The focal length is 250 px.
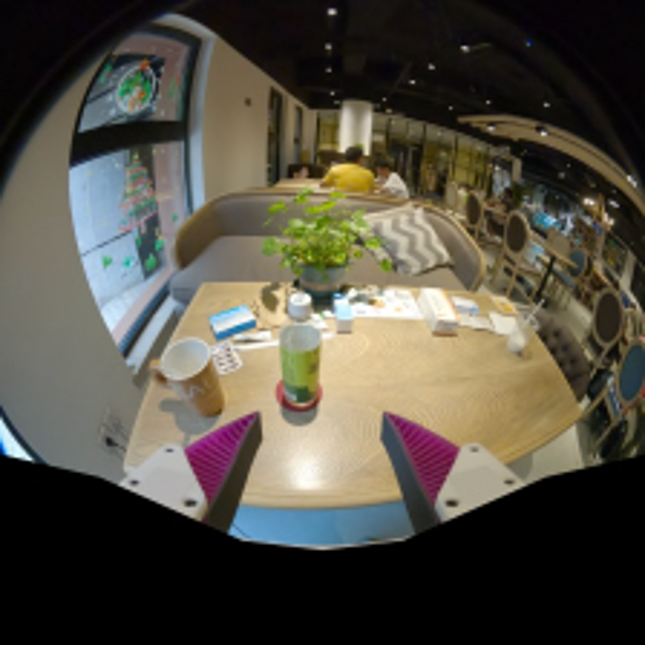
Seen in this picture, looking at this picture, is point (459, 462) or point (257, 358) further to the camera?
point (257, 358)

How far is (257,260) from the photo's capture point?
126.0 cm

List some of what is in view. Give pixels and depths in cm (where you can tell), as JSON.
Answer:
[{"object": "potted green plant", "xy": [321, 243], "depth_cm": 58.7}, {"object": "wall poster", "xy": [122, 179]}, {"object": "clear bottle", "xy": [300, 352]}, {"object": "wooden table", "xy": [375, 404], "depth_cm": 45.4}, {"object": "white paper cup", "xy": [188, 364], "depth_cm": 39.4}]

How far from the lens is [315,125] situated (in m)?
4.64

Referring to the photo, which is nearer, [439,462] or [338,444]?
[439,462]

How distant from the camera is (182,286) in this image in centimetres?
110.3

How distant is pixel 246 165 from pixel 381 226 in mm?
1877

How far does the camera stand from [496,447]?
0.36 m

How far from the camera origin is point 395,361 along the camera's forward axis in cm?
54.8

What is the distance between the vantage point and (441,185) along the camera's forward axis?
527.2 centimetres

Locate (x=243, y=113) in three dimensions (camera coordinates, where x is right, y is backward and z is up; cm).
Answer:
(-83.1, -179.2, 213.3)

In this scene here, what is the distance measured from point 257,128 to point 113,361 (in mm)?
3005

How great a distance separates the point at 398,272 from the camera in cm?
135.7

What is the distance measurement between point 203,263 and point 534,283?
3.88 metres

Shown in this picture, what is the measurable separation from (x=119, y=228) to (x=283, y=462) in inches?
49.95

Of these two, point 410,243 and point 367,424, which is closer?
point 367,424

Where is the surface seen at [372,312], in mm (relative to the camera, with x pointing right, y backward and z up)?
(135, -687, 24)

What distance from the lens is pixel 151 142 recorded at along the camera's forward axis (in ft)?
2.83
